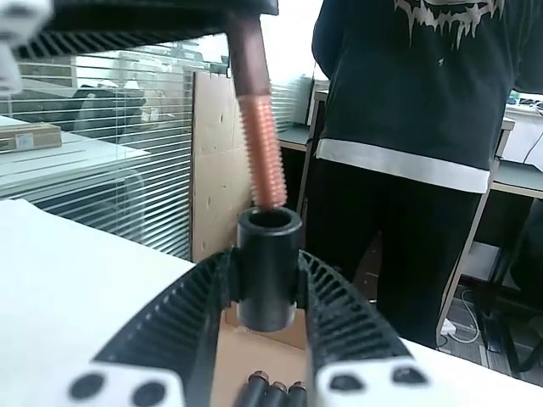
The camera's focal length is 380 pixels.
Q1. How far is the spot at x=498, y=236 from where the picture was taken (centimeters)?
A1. 191.0 centimeters.

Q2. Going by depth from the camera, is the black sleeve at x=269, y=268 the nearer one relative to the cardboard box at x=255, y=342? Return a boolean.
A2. True

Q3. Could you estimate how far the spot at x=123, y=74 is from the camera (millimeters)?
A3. 949 millimeters.

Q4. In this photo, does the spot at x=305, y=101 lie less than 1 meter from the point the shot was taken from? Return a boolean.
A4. False

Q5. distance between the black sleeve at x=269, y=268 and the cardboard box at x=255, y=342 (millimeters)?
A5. 337 millimeters.

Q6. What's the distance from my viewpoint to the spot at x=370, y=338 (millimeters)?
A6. 90 millimeters.

